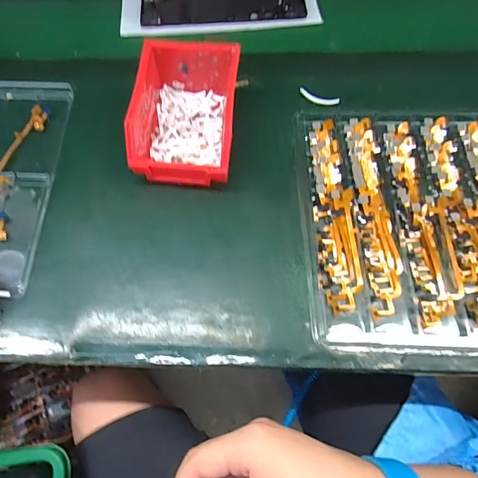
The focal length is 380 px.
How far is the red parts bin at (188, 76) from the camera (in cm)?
41.3
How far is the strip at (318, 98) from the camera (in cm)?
45.7
